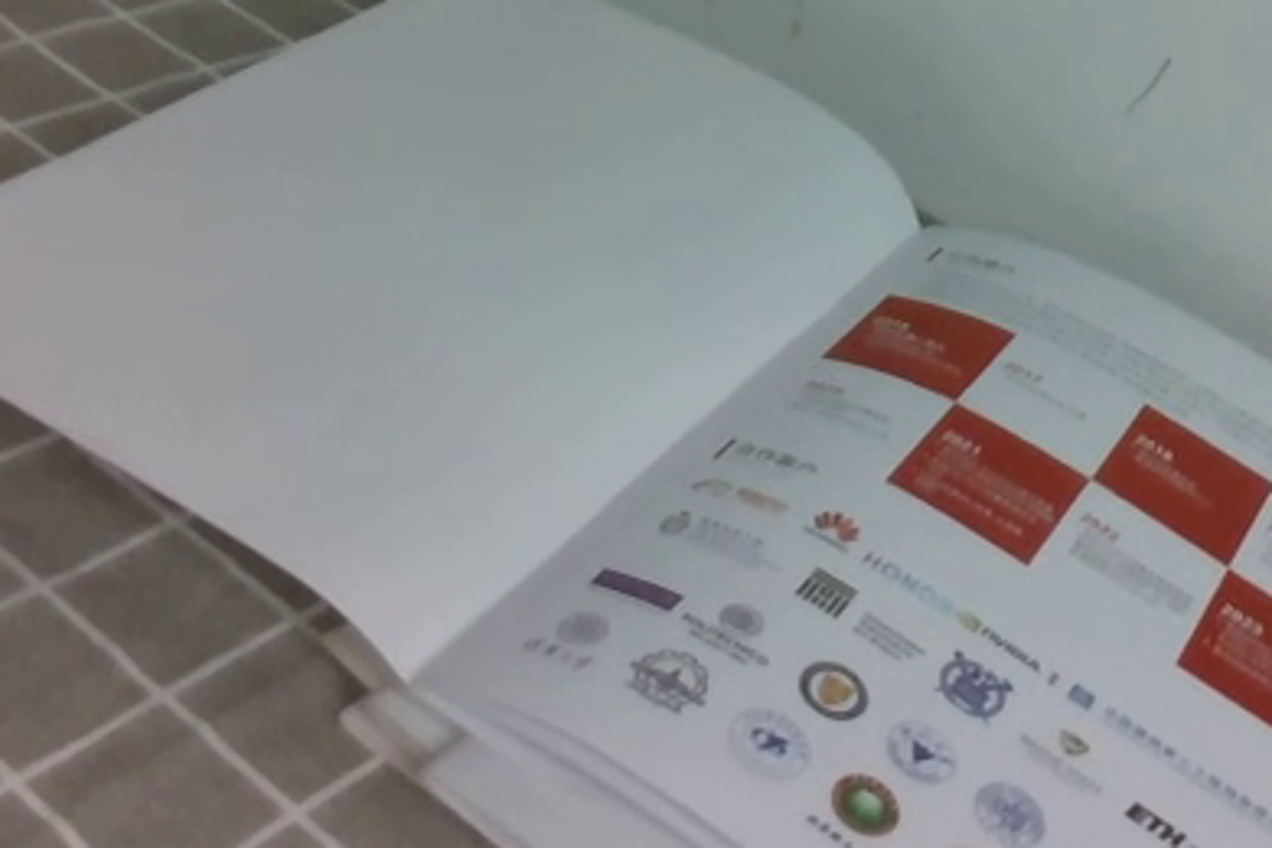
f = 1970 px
If the page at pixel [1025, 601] is pushed straight away from the book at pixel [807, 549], which way does the page slide in the image, left or right?
A: left
B: right
-> B
If the photo were rotated 180 degrees, which side would the page end up on, right or left?
A: right
B: left
-> B
Suppose the red square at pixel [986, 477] and a cup placed at the exact middle of the image trade positions. Which way does the cup travel, left or right?
A: right
B: left
-> A
